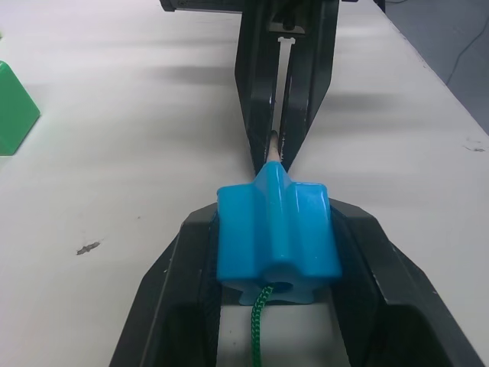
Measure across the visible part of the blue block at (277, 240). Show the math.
Real span ≈ 3.8 cm
Endpoints: (276, 159), (279, 299)
Apparent span = √((279 - 276)² + (299 - 159)²) = 140 px
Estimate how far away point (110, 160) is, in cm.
13.0
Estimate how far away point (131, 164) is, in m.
0.13
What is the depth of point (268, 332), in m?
0.08
